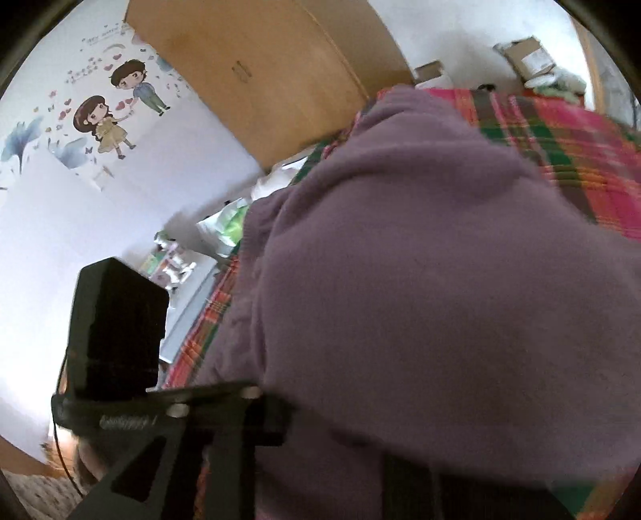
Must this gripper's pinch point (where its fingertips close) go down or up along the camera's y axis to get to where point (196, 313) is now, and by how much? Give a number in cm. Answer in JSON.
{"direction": "down", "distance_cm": 7.3}

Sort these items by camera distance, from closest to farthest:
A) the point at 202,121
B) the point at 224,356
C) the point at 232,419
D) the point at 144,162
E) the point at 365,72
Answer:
the point at 232,419 < the point at 224,356 < the point at 365,72 < the point at 144,162 < the point at 202,121

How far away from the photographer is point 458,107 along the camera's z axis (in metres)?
0.26

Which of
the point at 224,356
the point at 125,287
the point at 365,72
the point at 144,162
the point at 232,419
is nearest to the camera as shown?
the point at 232,419

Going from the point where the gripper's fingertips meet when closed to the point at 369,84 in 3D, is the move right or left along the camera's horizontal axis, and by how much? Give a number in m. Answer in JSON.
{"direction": "right", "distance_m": 0.176}

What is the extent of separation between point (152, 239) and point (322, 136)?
933mm

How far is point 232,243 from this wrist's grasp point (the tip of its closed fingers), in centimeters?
63.8

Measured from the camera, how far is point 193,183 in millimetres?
1100

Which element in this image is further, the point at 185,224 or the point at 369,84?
the point at 185,224

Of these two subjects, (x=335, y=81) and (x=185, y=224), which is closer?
(x=335, y=81)

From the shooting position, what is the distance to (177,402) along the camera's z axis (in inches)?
2.93

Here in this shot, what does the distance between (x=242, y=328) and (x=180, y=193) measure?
3.809 ft

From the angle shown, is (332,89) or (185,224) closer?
(332,89)

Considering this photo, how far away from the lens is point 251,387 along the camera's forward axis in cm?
9.0

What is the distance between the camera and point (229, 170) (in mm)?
1214

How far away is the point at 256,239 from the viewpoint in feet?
1.00

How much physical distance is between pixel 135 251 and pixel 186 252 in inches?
14.51

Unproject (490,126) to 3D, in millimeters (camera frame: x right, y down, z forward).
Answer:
(228, -206, 219)

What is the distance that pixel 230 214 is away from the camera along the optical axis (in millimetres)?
699

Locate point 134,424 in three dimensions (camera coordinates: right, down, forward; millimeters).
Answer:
(-63, 50, 56)

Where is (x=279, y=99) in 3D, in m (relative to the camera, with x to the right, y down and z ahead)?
(-0.158, -0.731, 0.787)

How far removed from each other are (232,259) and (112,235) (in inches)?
40.53

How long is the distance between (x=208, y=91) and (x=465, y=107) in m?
1.19

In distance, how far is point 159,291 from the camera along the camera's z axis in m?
0.16

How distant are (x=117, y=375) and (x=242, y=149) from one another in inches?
55.62

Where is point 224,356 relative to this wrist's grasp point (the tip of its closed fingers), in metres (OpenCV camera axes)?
(-0.090, 0.036, 0.088)

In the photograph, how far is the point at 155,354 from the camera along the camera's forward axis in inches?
5.62
